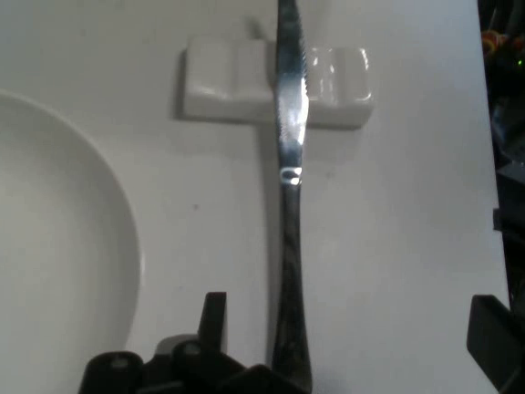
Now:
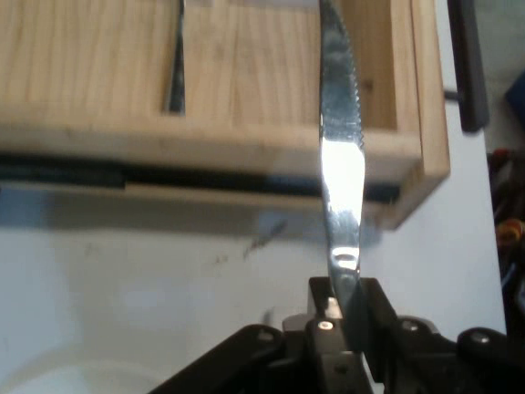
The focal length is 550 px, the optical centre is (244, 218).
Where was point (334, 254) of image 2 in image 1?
moved
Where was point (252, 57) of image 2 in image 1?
out of view
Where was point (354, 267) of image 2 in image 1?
moved
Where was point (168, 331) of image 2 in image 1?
[50, 72]
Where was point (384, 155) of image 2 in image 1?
out of view
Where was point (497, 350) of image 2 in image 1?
on the gripper
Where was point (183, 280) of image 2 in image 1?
[71, 12]
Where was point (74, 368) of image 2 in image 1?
out of view
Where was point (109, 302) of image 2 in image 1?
out of view
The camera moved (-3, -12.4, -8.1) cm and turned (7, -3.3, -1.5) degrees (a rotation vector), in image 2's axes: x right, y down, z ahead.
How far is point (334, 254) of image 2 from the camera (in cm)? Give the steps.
In image 1: it moved, so can't triangulate
Depth ≈ 17.3 cm
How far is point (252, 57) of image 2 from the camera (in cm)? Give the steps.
In image 1: out of view, so can't triangulate
Depth ≈ 46.4 cm
